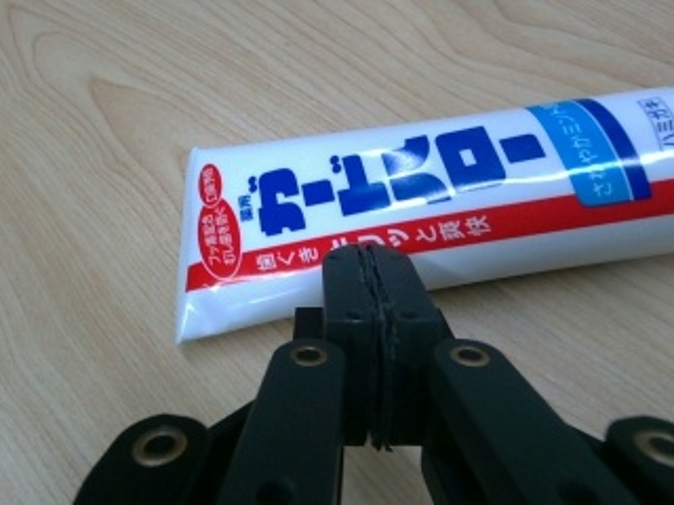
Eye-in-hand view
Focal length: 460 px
camera proximity the spot at pixel column 140, row 207 vs the spot at pixel column 622, row 261: The spot at pixel column 622, row 261
d(the spot at pixel column 169, row 89, the tube located at column 447, row 205): 12 cm
